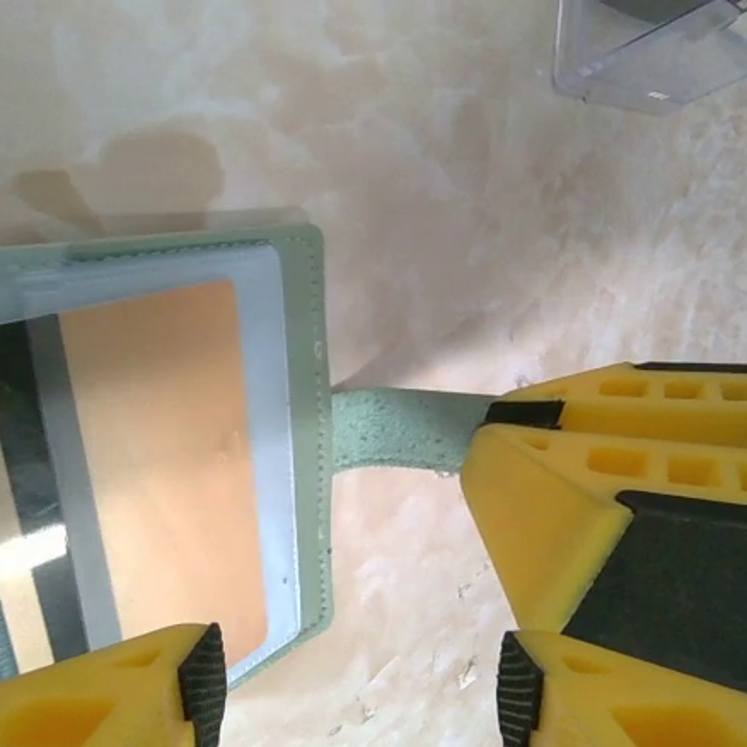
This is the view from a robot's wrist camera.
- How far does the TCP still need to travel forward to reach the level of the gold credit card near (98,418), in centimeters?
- About 3.4 centimeters.
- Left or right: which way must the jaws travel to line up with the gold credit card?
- That's left.
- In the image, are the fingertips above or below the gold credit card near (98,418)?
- In the image, the fingertips are below the gold credit card near (98,418).
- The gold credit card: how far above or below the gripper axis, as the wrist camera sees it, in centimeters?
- The gold credit card is 2.1 centimeters up.
